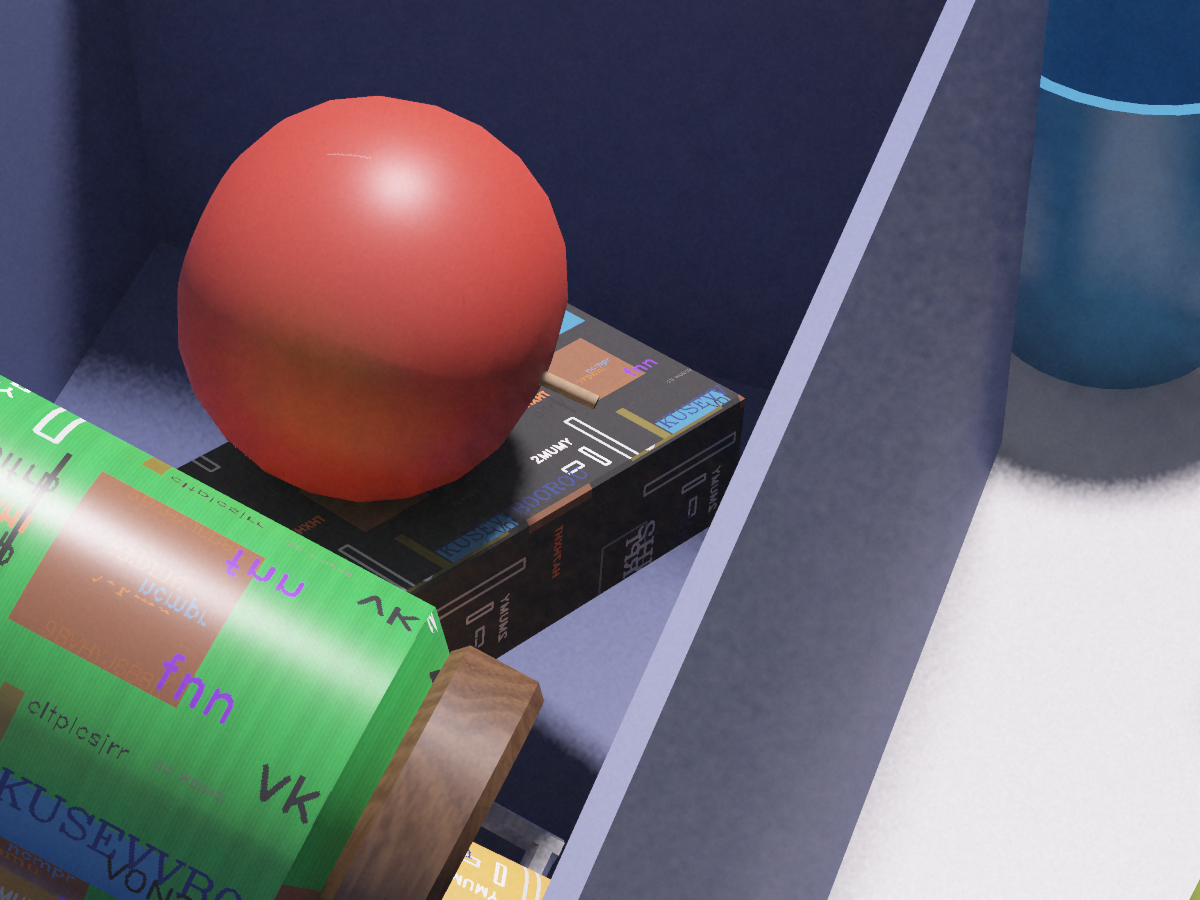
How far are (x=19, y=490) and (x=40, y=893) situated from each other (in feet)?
0.259

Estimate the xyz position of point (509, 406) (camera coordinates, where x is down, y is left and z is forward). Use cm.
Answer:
(-0.7, 1.5, 56.5)

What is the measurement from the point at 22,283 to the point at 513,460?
159 mm

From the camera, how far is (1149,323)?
731mm

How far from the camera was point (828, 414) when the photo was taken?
1.756ft

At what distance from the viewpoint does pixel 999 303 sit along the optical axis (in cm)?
68.5

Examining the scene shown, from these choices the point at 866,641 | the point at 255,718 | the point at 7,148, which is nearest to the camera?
the point at 255,718

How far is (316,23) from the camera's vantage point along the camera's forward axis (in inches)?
28.17

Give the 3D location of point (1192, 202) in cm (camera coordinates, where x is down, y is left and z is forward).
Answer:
(-5.0, -12.0, 70.0)

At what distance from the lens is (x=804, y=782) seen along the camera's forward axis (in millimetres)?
597

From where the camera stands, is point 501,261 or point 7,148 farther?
point 7,148

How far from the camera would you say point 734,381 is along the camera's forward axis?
74.8 cm

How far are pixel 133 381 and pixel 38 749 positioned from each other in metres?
0.292

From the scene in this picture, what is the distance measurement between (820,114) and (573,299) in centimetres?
8.6

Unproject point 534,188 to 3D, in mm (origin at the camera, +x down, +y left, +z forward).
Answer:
(-43, 11, 569)

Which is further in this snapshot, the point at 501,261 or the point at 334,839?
the point at 501,261

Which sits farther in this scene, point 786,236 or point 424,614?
point 786,236

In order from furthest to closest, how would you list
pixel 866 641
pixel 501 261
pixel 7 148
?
pixel 7 148, pixel 866 641, pixel 501 261

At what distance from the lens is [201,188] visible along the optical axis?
76.3 centimetres

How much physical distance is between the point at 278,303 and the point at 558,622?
17.0 centimetres

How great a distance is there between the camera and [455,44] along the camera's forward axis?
2.317ft

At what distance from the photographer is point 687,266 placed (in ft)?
2.389
